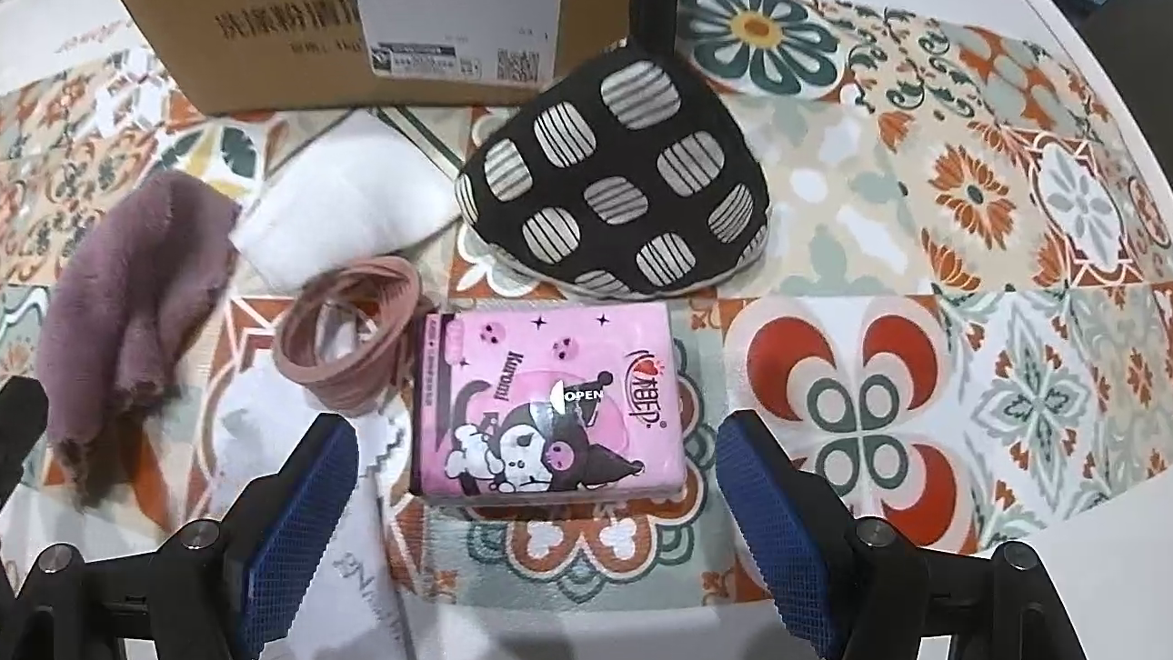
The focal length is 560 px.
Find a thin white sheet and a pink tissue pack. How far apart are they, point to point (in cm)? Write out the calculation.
Thin white sheet: at (364, 541), depth ~ 14.6 cm
Pink tissue pack: at (550, 400), depth ~ 13.9 cm
Offset in the image plane ~ 7.2 cm
Depth offset = 14.6 - 13.9 = 0.7 cm
Distance = sqrt(offset in the image plane**2 + depth offset**2) = sqrt(7.2**2 + 0.7**2) = 7.2 cm
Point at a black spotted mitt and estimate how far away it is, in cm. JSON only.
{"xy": [618, 186], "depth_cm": 15.1}
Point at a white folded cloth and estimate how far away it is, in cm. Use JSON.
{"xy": [345, 214], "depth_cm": 18.2}
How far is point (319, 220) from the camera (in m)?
0.18
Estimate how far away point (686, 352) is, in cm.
17.2
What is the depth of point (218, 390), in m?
0.17
